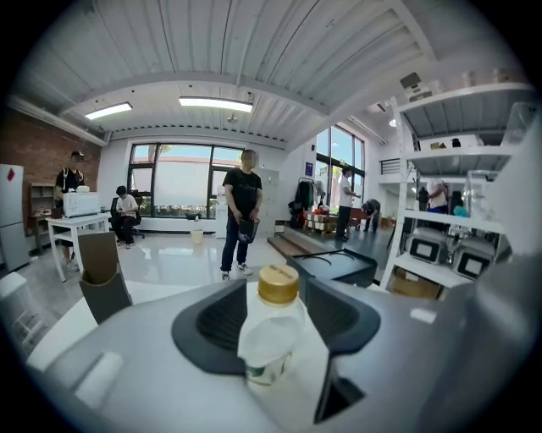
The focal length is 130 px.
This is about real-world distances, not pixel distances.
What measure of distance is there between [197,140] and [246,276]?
142.10 inches

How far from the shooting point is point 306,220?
3.372 meters

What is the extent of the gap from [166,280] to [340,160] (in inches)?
251.56

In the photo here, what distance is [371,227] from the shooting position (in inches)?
161.63

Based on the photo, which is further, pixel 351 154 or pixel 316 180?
pixel 351 154

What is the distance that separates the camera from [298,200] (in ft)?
12.318

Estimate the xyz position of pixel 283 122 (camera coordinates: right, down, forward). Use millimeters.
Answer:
(172, -2197, 2579)

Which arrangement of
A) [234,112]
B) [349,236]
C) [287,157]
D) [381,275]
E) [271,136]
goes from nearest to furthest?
[381,275] → [234,112] → [349,236] → [271,136] → [287,157]

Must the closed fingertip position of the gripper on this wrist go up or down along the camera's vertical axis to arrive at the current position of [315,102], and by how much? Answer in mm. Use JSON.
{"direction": "up", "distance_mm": 2075}

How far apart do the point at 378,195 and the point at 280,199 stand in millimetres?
6072

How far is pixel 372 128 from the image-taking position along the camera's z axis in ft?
15.085

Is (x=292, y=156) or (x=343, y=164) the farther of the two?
(x=343, y=164)

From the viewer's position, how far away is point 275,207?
338.2 cm

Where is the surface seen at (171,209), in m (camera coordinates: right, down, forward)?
(-2.910, -0.195, 2.987)

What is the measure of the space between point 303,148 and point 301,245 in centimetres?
330.6

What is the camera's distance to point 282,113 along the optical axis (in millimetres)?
2268

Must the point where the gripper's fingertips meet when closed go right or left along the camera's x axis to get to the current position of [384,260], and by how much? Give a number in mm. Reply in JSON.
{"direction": "right", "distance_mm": 1639}

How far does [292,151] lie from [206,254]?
3752 mm

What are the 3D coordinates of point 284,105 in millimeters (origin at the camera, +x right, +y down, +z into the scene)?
(158, -2133, 1991)

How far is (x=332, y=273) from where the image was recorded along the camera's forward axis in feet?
0.899

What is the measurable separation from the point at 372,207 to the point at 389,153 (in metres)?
4.756

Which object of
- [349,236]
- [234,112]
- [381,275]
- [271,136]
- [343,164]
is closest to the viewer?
[381,275]

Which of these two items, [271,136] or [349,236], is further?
[271,136]

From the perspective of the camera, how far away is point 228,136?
3.000 meters

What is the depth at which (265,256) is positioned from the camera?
2256 millimetres

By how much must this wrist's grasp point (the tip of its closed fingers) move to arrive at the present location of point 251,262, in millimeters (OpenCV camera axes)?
(-395, 700, 1871)

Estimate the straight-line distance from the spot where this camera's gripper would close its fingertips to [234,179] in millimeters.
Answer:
1446
